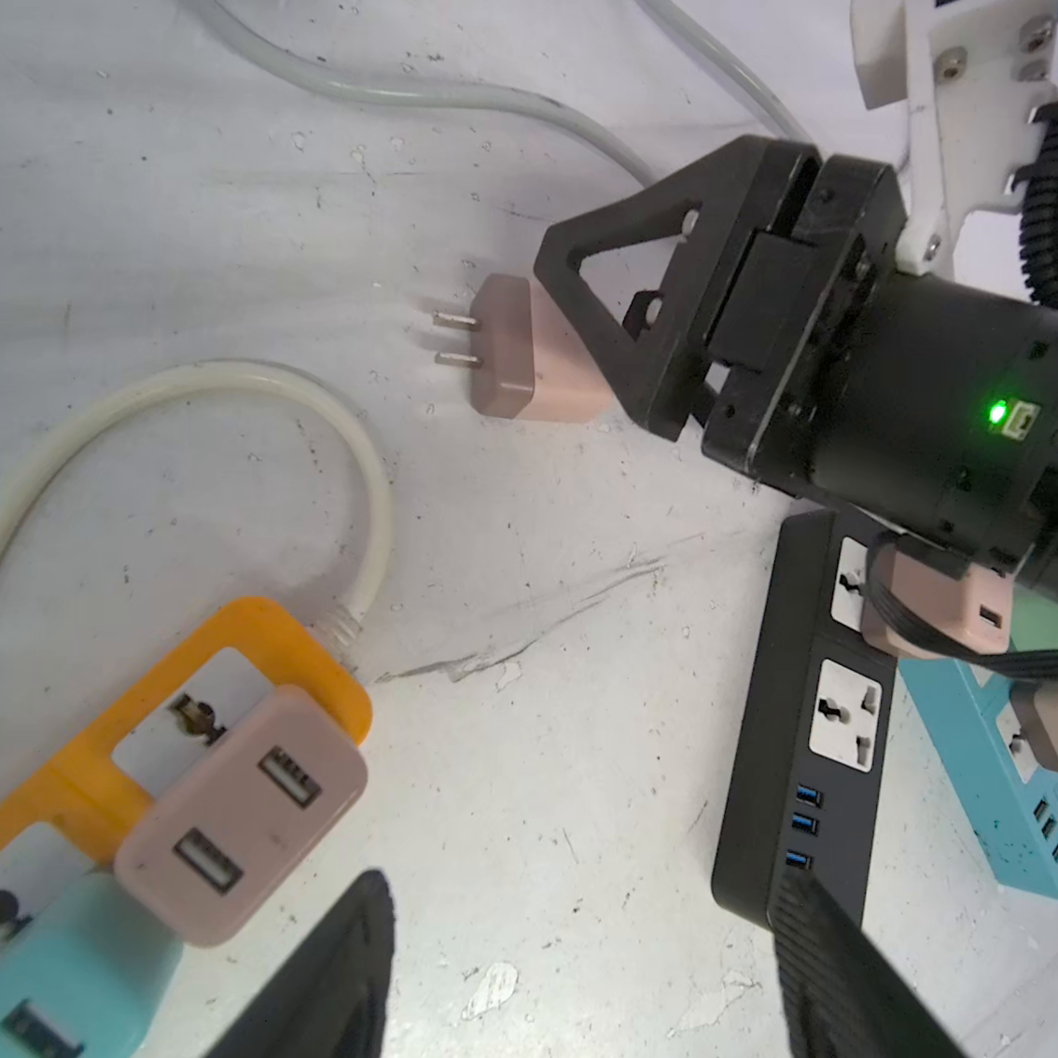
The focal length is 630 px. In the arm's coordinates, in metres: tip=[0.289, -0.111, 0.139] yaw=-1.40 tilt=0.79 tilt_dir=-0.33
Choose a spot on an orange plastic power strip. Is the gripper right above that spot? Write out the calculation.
Orange plastic power strip: pixel (78, 795)
Where the gripper would land: (419, 798)
Offset right in the image ≈ -0.082 m
Offset up in the image ≈ 0.010 m
Image right, in the arm's axes = (cos(yaw), sin(yaw)) = (cos(-1.40), sin(-1.40)) = (0.170, -0.985)
Image up, in the arm's axes = (-sin(yaw), cos(yaw)) = (0.985, 0.170)
Move = offset right × image right + offset up × image up = -0.082 × (0.170, -0.985) + 0.010 × (0.985, 0.170) = (-0.004, 0.082) m
Target = tip + move = (0.289, -0.111) + (-0.004, 0.082) = (0.285, -0.029) m
Length of the move = √((-0.004)² + 0.082²) = 0.082 m
Lined up (within 0.02 m)? 0.082 ≥ 0.02, so no
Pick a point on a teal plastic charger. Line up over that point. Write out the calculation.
Teal plastic charger: pixel (22, 1047)
Where the gripper would land: (419, 798)
Offset right in the image ≈ -0.076 m
Offset up in the image ≈ -0.021 m
Image right, in the arm's axes = (cos(yaw), sin(yaw)) = (cos(-1.40), sin(-1.40)) = (0.170, -0.985)
Image up, in the arm's axes = (-sin(yaw), cos(yaw)) = (0.985, 0.170)
Move = offset right × image right + offset up × image up = -0.076 × (0.170, -0.985) + (-0.021) × (0.985, 0.170) = (-0.034, 0.071) m
Target = tip + move = (0.289, -0.111) + (-0.034, 0.071) = (0.255, -0.040) m
Length of the move = √((-0.034)² + 0.071²) = 0.079 m
Lined up to begin with (within 0.02 m)? 0.079 ≥ 0.02, so no
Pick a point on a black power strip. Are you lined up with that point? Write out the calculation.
Black power strip: pixel (800, 818)
Where the gripper would land: (419, 798)
Offset right in the image ≈ 0.136 m
Offset up in the image ≈ -0.012 m
Image right, in the arm's axes = (cos(yaw), sin(yaw)) = (cos(-1.40), sin(-1.40)) = (0.170, -0.985)
Image up, in the arm's axes = (-sin(yaw), cos(yaw)) = (0.985, 0.170)
Move = offset right × image right + offset up × image up = 0.136 × (0.170, -0.985) + (-0.012) × (0.985, 0.170) = (0.011, -0.136) m
Target = tip + move = (0.289, -0.111) + (0.011, -0.136) = (0.300, -0.247) m
Length of the move = √(0.011² + (-0.136)²) = 0.136 m
Lined up (within 0.02 m)? 0.136 ≥ 0.02, so no
